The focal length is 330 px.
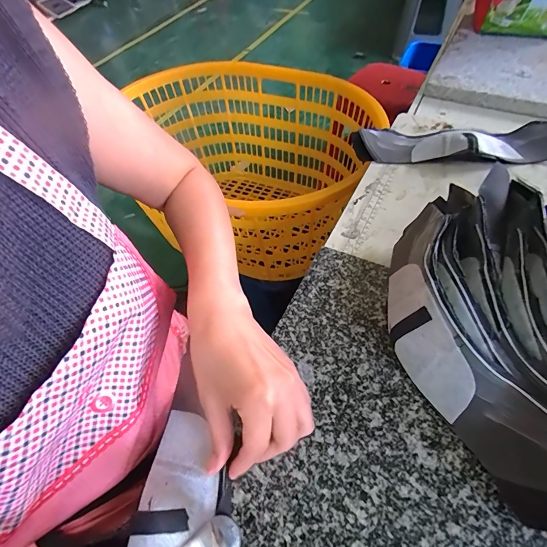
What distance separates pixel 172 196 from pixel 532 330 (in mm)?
353

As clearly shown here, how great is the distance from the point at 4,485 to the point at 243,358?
15.2 cm

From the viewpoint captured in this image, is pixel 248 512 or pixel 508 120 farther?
pixel 508 120

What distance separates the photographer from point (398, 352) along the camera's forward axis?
0.976ft

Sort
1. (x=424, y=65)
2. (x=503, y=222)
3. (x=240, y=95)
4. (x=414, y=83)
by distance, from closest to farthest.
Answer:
(x=503, y=222) < (x=240, y=95) < (x=414, y=83) < (x=424, y=65)

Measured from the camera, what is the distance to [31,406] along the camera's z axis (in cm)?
18.7

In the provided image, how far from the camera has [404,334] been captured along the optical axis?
288 mm

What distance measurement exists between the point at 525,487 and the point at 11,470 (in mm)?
329

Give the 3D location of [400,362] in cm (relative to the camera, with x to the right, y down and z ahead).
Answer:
(11.8, 8.3, 29.9)

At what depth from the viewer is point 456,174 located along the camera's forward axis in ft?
1.60

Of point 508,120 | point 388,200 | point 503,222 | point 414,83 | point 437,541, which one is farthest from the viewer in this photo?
point 414,83

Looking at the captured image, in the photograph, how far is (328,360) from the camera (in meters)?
0.32

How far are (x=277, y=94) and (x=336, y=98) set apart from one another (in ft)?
0.53

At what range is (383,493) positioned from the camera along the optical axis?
248 millimetres

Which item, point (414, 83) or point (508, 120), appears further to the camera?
point (414, 83)

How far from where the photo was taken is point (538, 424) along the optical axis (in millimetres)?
223

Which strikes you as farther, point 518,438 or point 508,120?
point 508,120

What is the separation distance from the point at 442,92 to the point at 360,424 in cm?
69.4

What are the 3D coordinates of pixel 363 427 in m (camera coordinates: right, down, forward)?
(0.079, 0.133, 0.278)

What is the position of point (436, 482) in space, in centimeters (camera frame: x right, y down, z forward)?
(12.8, 16.4, 24.8)

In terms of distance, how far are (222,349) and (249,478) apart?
0.368 feet

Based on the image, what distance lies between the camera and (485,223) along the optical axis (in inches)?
12.35

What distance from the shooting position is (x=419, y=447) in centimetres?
26.4
